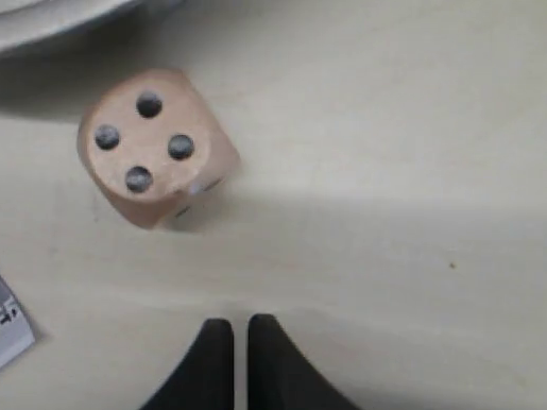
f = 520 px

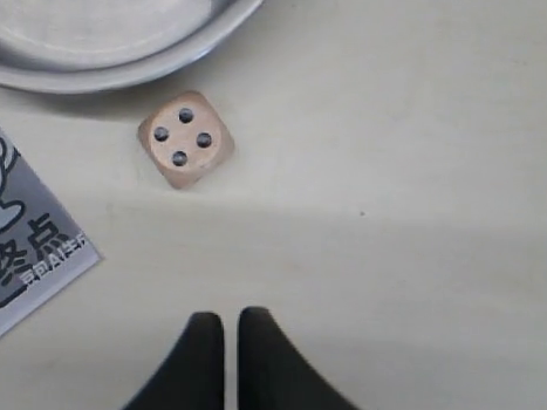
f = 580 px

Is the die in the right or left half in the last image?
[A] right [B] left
B
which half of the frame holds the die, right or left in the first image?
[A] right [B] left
B
